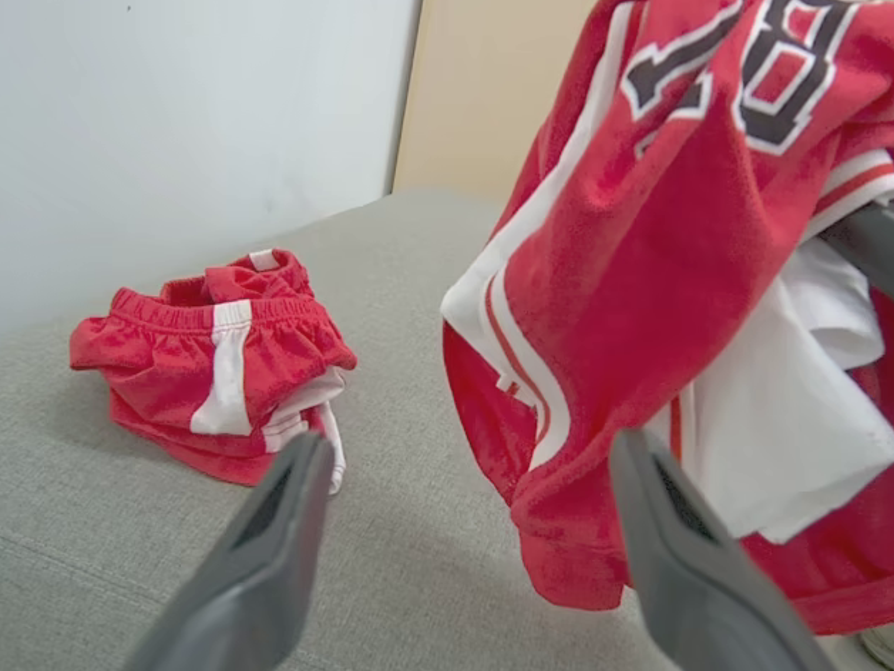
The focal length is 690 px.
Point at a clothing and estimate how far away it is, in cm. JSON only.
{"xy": [222, 354], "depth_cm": 36.9}
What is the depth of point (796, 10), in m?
0.172
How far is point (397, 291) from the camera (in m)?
0.624
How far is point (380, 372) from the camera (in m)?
0.494
